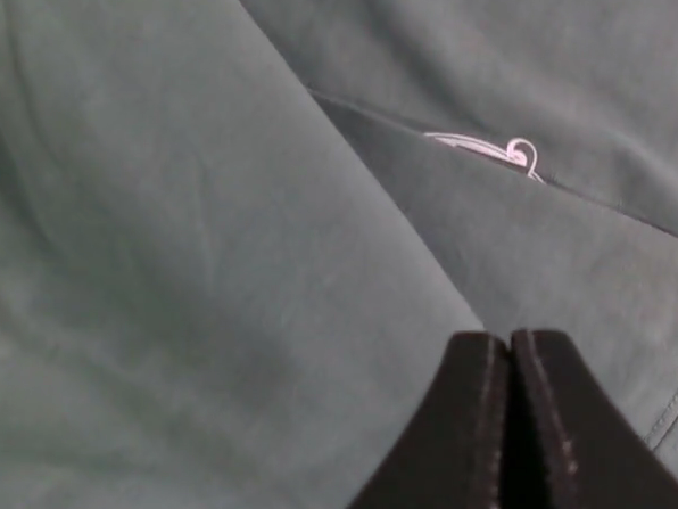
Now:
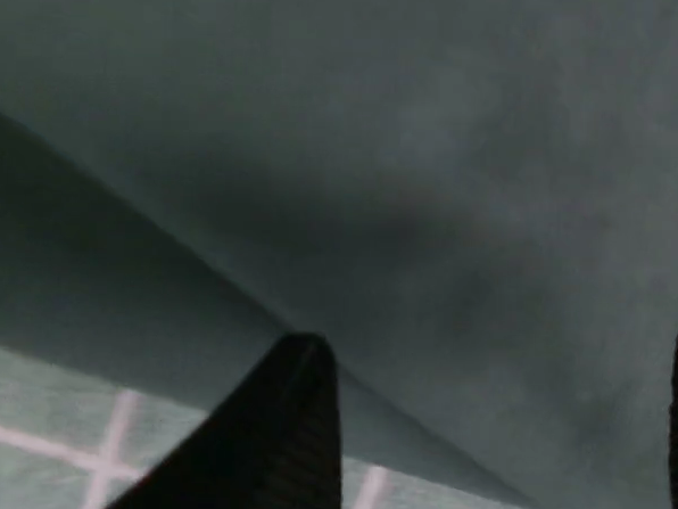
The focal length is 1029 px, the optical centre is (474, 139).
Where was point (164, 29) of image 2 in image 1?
out of view
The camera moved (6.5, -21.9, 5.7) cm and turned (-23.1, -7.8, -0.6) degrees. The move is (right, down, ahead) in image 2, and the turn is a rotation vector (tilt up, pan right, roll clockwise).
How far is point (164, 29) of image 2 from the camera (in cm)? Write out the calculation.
Match in image 1: out of view, so can't triangulate
Depth by eye ≈ 17.4 cm
